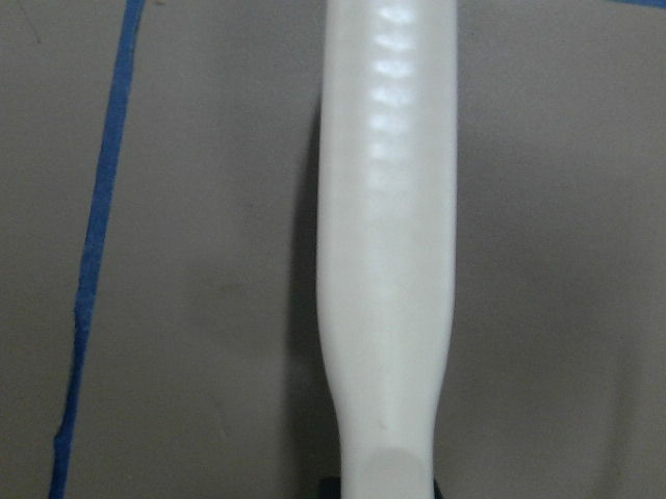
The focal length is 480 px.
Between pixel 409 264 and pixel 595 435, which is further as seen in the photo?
pixel 595 435

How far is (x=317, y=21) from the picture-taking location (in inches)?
9.39

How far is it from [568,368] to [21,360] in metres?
0.272

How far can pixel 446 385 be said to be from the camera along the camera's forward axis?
9.25 inches

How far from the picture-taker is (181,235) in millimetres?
240

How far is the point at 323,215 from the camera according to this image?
145mm

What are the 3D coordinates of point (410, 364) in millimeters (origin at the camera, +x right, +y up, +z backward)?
(21, -32, -133)

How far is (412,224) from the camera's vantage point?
0.456ft

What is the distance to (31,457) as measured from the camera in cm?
24.1

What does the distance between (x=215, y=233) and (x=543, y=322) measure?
16.7cm

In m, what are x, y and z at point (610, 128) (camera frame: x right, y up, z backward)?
(0.134, 0.058, -0.234)

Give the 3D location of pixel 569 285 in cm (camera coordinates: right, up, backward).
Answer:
(11.5, -1.8, -23.4)

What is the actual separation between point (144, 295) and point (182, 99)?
0.329 ft

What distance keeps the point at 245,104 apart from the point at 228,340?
0.387 ft

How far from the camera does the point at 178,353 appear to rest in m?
0.240

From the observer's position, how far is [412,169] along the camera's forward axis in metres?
0.141

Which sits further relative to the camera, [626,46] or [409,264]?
[626,46]

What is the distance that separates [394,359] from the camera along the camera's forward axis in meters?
0.133

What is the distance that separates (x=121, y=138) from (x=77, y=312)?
0.090 meters

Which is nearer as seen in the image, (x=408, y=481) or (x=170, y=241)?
(x=408, y=481)

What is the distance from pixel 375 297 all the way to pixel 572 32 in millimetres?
188
